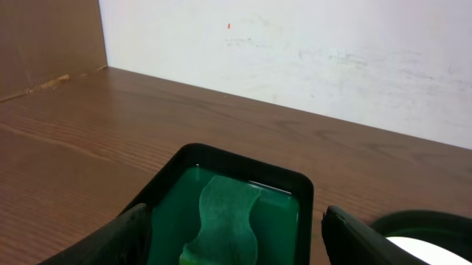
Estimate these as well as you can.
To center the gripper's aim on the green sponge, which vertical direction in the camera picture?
down
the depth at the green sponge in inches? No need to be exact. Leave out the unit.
9
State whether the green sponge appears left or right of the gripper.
left
